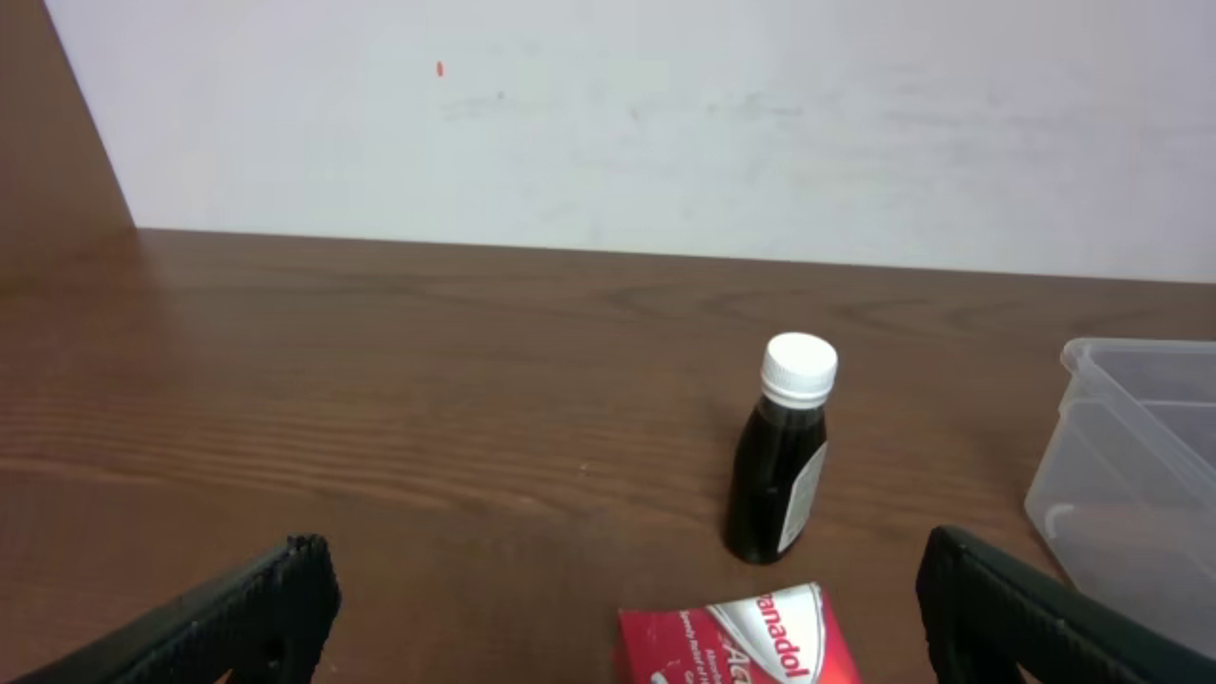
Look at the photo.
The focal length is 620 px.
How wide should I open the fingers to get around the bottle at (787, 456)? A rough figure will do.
around 4cm
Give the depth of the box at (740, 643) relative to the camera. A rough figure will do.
around 23cm
